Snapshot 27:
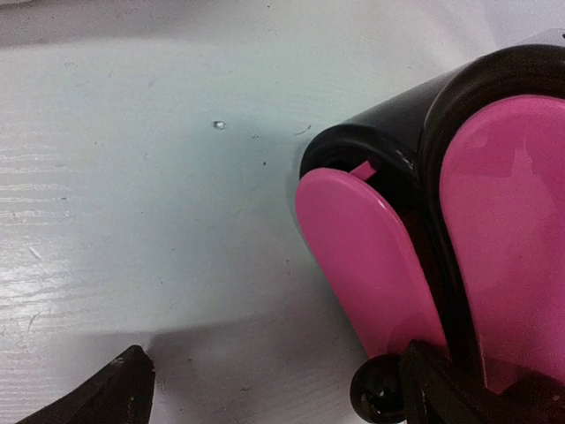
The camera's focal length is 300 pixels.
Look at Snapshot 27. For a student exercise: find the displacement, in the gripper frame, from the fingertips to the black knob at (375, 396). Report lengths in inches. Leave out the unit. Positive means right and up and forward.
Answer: (+1.4, -0.6, -0.3)
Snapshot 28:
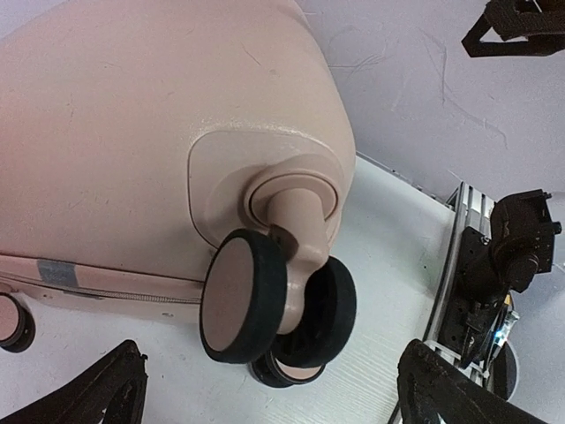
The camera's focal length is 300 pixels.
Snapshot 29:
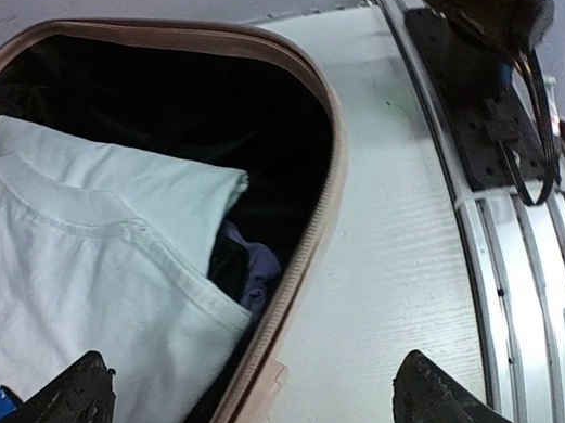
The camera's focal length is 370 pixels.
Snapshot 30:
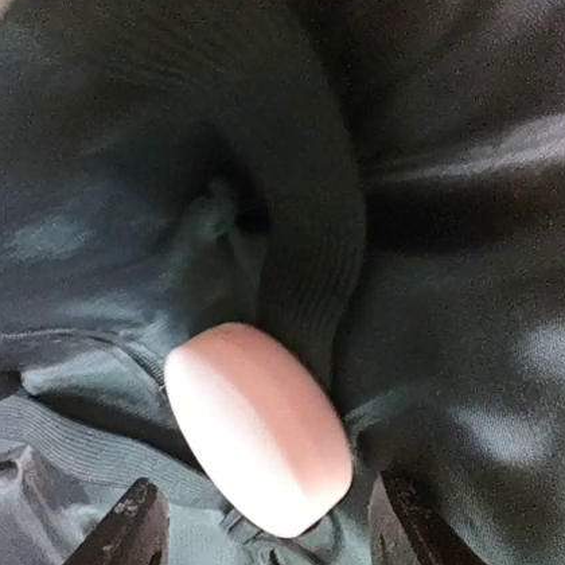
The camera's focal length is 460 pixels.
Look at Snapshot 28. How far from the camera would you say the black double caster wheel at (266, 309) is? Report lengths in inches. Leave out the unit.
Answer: 4.1
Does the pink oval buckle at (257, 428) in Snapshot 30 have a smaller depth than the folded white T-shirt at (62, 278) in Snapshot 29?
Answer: Yep
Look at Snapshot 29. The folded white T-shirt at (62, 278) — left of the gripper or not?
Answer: Yep
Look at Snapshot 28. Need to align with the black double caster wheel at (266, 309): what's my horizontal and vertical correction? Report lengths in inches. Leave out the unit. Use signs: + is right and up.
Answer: (-0.1, +0.4)
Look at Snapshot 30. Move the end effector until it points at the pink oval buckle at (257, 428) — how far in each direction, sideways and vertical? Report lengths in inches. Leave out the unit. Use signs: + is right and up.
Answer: (-0.1, +0.7)
